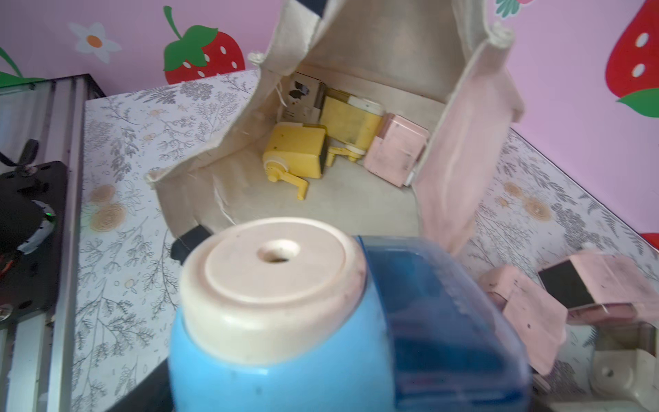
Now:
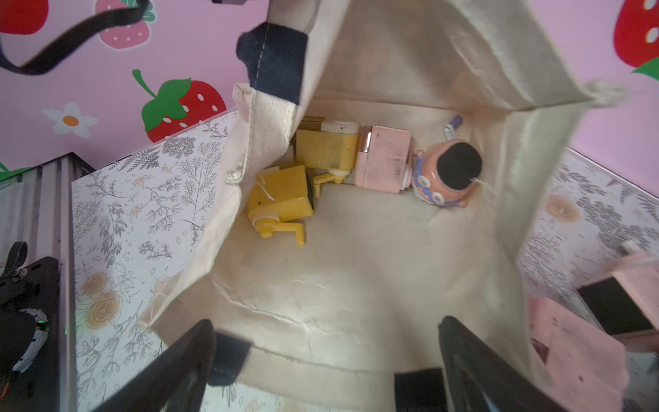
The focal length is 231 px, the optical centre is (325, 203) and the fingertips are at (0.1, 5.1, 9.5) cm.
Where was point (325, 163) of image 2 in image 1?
[344, 136]
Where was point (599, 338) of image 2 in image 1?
[548, 300]
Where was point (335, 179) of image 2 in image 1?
[349, 155]
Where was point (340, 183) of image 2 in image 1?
[354, 161]
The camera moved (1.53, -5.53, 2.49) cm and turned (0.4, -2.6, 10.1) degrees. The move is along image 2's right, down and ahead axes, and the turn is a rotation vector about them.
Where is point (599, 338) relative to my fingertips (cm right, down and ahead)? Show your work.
Same point in image 1: (548, 300)
Lens distortion: small
With the camera's turn undone = (548, 300) rotated by (-0.4, 2.6, -10.1) degrees = (584, 263)
Shift in y = 263 − 338 = -75 px
Pixels from centre = 263 − 203 = 60 px
Depth = (focal length × move down − pixels from centre × move ahead) / shift = (231 × (-5.53) − 60 × 2.49) / (-75) = (-1277.43 − 149.4) / (-75) = -1426.83 / (-75) = 19.0 cm
Right of the camera ≈ 22.6 cm
Down from the camera ≈ 10.4 cm
Offset = (right, down, depth) − fingertips = (22.6, 10.4, 19.0) − (0.1, 5.1, 9.5) = (22.5, 5.3, 9.5) cm
Between the fingers? no
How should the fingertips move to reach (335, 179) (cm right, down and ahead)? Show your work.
Same point in image 1: (349, 155)
Lens distortion: small, but non-square pixels can throw off triangulation
Depth by eye ≈ 31.7 cm
Right of the camera ≈ 1.3 cm
Down from the camera ≈ -3.1 cm
Offset = (right, down, depth) − fingertips = (1.3, -3.1, 31.7) − (0.1, 5.1, 9.5) = (1.2, -8.2, 22.2) cm
Between the fingers? no
